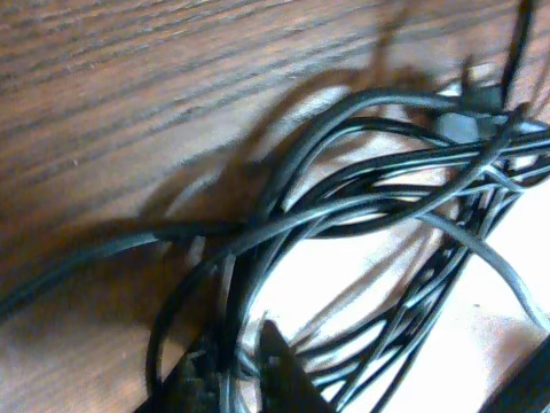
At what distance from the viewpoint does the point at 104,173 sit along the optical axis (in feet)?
0.22

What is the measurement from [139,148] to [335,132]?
5.0cm

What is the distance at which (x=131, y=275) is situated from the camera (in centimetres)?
7.7

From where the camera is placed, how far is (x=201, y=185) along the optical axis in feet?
0.26

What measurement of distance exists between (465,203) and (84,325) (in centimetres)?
14.0

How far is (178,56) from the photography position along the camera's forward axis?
0.218 ft

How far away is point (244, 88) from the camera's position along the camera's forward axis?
0.253ft

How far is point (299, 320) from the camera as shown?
12.1 centimetres

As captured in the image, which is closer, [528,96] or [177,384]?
[177,384]

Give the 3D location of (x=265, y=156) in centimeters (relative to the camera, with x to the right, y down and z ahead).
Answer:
(-0.2, -1.2, 8.7)

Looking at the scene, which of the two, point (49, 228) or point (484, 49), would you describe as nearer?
point (49, 228)

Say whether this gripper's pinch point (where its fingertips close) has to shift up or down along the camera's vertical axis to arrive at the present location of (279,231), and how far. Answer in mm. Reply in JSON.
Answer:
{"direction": "up", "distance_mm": 28}

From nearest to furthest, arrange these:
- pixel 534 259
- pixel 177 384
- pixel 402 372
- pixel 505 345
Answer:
pixel 177 384, pixel 402 372, pixel 534 259, pixel 505 345

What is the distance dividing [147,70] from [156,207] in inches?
1.04

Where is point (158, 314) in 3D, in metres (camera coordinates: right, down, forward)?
(-0.027, 0.026, 0.086)

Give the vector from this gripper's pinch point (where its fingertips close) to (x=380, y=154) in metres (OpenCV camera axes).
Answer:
(0.039, -0.049, 0.017)

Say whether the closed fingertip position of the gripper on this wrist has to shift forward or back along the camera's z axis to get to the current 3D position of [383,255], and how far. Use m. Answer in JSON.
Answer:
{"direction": "forward", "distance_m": 0.041}

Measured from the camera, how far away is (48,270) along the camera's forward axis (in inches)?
2.59

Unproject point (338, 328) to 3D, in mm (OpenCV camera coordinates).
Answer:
(23, 45, 138)

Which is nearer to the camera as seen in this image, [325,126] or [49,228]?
[49,228]

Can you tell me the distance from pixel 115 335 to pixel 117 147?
0.04 m

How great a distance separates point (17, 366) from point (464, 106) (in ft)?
0.45

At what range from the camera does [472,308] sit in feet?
0.71

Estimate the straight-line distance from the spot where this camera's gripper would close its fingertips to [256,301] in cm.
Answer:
1.1

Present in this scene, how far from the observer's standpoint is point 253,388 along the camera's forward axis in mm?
116

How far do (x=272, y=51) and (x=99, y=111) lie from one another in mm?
37

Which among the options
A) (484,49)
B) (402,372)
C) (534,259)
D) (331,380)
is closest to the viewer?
(484,49)
